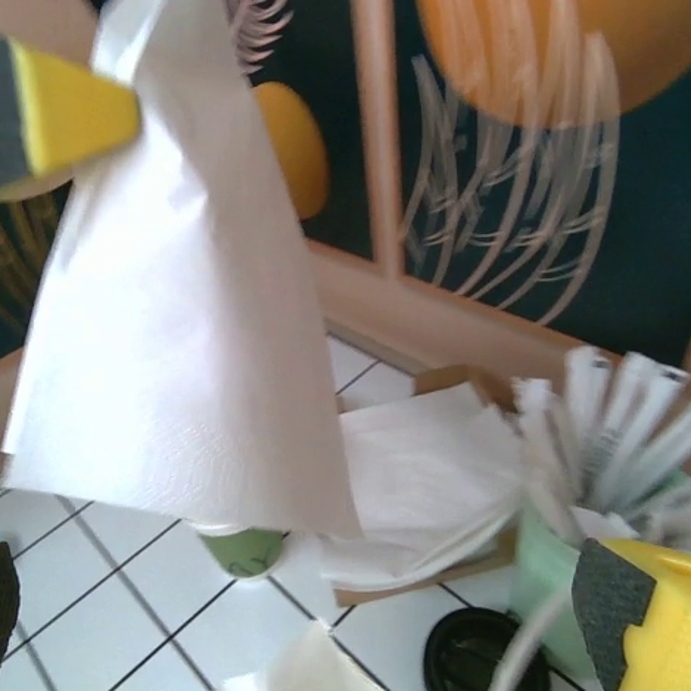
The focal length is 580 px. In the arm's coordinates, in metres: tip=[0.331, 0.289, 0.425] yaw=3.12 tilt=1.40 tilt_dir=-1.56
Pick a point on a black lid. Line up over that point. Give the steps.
Black lid: pixel (466, 644)
Spot straight below the gripper: below the image
Gap right in the image ≈ 0.081 m
Gap up in the image ≈ 0.180 m
Image right, in the arm's axes = (cos(yaw), sin(yaw)) = (cos(3.12), sin(3.12)) = (-1.000, 0.022)
Image up, in the arm's axes = (-sin(yaw), cos(yaw)) = (-0.022, -1.000)
Move = gap right · image right + gap up · image up = 0.081 · (-1.000, 0.022) + 0.180 · (-0.022, -1.000) = (-0.085, -0.178) m
Goal = tip + move = (0.331, 0.289) + (-0.085, -0.178) = (0.246, 0.111) m
Length of the move = √((-0.085)² + (-0.178)²) = 0.197 m
Lined up before the move (within 0.02 m)? 0.197 ≥ 0.02, so no
